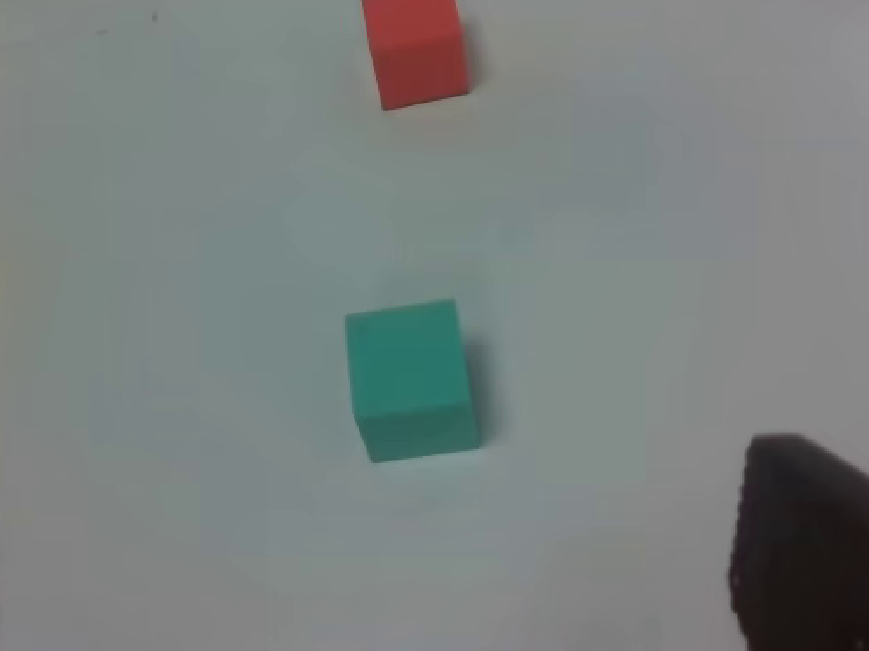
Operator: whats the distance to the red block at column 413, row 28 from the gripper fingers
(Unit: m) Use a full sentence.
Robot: The red block at column 413, row 28 sits 0.354 m from the gripper's fingertips.
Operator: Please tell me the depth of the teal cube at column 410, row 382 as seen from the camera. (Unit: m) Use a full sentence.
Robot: Relative to the camera, the teal cube at column 410, row 382 sits at a depth of 0.349 m.
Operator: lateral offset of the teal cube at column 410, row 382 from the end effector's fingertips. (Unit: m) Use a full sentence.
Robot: Centering the tool tip on the teal cube at column 410, row 382 calls for a sideways translation of 0.030 m to the right.
